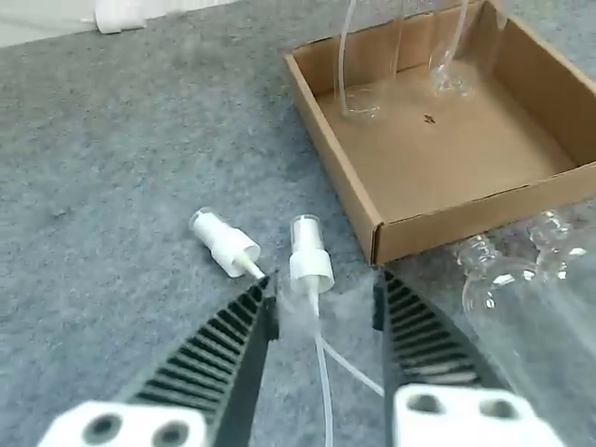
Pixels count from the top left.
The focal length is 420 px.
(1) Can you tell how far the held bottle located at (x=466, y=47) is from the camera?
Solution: Roughly 0.318 m from the viewpoint.
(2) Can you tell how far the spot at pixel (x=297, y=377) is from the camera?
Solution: Roughly 0.207 m from the viewpoint.
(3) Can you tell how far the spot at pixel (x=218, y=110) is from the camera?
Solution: Roughly 0.320 m from the viewpoint.
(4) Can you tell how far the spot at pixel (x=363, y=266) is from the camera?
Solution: Roughly 0.237 m from the viewpoint.
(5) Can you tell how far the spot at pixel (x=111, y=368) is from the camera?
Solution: Roughly 0.217 m from the viewpoint.
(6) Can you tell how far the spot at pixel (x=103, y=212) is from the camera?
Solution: Roughly 0.274 m from the viewpoint.
